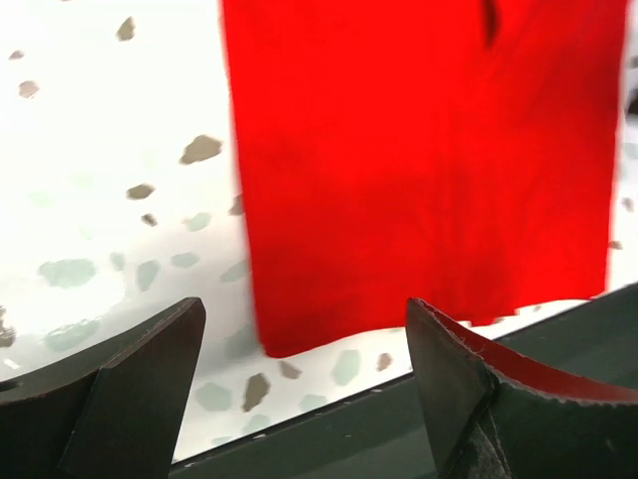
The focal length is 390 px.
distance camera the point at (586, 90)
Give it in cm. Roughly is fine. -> Around 23 centimetres.
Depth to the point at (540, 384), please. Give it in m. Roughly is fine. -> It's about 0.07 metres away.
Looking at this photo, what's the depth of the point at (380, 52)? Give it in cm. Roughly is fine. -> Maybe 19 centimetres.
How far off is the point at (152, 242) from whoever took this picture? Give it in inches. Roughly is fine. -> It's 7 inches away.
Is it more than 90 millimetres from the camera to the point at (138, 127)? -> yes
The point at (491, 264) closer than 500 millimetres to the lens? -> yes
